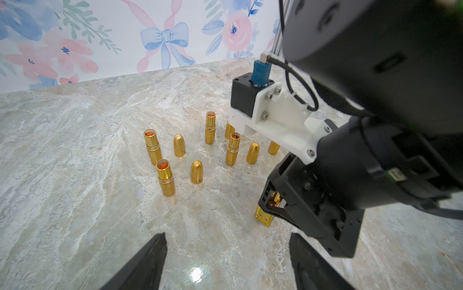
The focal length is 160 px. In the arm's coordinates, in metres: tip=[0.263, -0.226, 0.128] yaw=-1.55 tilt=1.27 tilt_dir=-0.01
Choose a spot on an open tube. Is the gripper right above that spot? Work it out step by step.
Open tube: pixel (165, 177)
Going straight down, the gripper lands at: (216, 279)
Gap right in the image ~ -0.072 m
Gap up in the image ~ 0.091 m
Image right, in the arm's axes = (cos(yaw), sin(yaw)) = (cos(-1.55), sin(-1.55)) = (0.021, -1.000)
Image up, in the arm's axes = (-sin(yaw), cos(yaw)) = (1.000, 0.021)
Move = gap right * image right + gap up * image up = -0.072 * (0.021, -1.000) + 0.091 * (1.000, 0.021) = (0.089, 0.074) m
Goal = tip + move = (0.263, -0.226) + (0.089, 0.074) = (0.352, -0.152) m
Length of the move = sqrt(0.089**2 + 0.074**2) = 0.116 m
Lined up (within 0.02 m)? 0.116 >= 0.02, so no
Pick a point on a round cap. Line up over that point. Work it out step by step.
Round cap: pixel (196, 171)
Going straight down, the gripper lands at: (216, 279)
Gap right in the image ~ -0.037 m
Gap up in the image ~ 0.116 m
Image right, in the arm's axes = (cos(yaw), sin(yaw)) = (cos(-1.55), sin(-1.55)) = (0.021, -1.000)
Image up, in the arm's axes = (-sin(yaw), cos(yaw)) = (1.000, 0.021)
Move = gap right * image right + gap up * image up = -0.037 * (0.021, -1.000) + 0.116 * (1.000, 0.021) = (0.115, 0.039) m
Goal = tip + move = (0.263, -0.226) + (0.115, 0.039) = (0.378, -0.187) m
Length of the move = sqrt(0.115**2 + 0.039**2) = 0.121 m
Lined up already (within 0.02 m)? 0.121 >= 0.02, so no
